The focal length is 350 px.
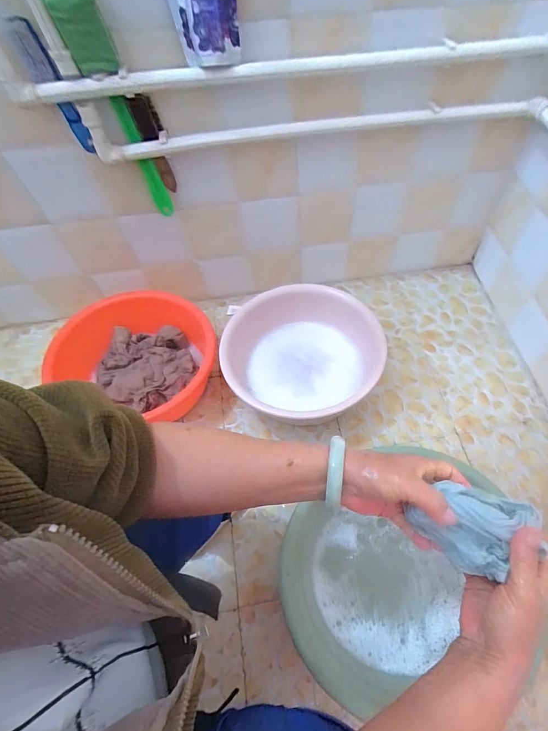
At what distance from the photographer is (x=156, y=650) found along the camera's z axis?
234 millimetres

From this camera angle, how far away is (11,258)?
3.426 ft

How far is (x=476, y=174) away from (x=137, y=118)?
30.97 inches

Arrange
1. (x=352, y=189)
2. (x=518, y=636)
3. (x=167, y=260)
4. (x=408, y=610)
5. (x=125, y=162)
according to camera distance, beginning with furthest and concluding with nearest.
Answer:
1. (x=167, y=260)
2. (x=352, y=189)
3. (x=125, y=162)
4. (x=408, y=610)
5. (x=518, y=636)

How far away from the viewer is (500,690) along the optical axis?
209 mm

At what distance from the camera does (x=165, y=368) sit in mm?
990

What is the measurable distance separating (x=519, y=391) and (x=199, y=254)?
3.212 feet

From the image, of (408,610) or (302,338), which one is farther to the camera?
(302,338)

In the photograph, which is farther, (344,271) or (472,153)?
(344,271)

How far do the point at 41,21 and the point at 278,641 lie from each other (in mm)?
1152

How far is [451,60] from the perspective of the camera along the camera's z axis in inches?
29.01

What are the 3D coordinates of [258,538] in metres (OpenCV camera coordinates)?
(-0.028, 0.411, 0.743)

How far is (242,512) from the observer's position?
77.8 cm

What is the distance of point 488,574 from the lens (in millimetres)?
264

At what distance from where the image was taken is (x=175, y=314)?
40.58 inches

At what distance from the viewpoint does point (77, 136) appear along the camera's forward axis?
0.855 m

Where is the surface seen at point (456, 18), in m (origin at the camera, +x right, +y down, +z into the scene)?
(0.342, -0.600, 0.717)

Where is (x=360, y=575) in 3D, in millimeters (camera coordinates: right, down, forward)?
(184, 443, 627)

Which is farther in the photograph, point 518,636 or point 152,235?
point 152,235

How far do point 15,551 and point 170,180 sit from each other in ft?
3.049

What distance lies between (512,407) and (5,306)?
4.791ft

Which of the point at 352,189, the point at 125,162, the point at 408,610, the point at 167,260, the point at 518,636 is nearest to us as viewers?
the point at 518,636

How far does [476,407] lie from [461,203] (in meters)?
0.564
